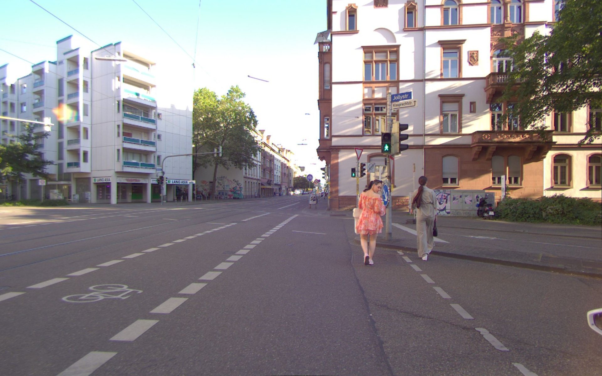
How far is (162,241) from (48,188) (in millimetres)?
37902

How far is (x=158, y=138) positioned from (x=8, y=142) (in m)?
18.2

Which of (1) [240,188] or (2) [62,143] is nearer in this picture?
(2) [62,143]

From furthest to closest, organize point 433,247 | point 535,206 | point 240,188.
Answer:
point 240,188 → point 535,206 → point 433,247

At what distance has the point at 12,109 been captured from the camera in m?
47.5

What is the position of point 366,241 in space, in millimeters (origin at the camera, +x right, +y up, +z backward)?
(1279, -1003, -6277)

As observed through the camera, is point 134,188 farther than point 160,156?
Yes

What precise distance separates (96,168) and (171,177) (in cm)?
896

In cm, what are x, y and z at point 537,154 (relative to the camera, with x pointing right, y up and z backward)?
(1721, 255, -2270)

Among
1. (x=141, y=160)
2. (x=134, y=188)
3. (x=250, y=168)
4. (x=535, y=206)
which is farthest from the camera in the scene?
(x=250, y=168)

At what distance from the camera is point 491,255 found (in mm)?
6503

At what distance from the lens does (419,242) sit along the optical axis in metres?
6.67

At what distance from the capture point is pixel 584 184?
74.7 feet

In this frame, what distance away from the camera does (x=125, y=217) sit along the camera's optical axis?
15521 millimetres

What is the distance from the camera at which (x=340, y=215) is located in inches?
743

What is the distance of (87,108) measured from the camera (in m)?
38.2

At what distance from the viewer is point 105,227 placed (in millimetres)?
11882

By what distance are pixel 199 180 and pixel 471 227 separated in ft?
185

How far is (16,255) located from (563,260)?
452 inches

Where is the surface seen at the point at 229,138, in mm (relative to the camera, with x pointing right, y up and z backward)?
(-14675, 10020, -61597)

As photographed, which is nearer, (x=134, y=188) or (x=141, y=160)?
(x=141, y=160)

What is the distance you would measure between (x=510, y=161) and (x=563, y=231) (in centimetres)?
1279

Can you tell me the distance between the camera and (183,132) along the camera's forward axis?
45.8 meters
